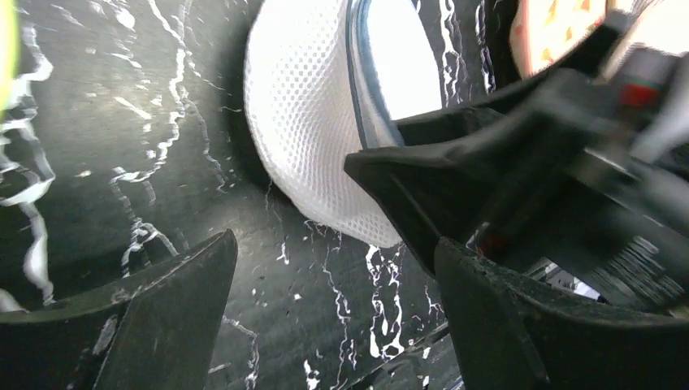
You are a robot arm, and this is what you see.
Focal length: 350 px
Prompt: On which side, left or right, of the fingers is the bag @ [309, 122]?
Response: Left, that's it.

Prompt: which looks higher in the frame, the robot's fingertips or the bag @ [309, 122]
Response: The bag @ [309, 122] is higher in the frame.

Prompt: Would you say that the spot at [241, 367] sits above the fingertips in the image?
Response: No.

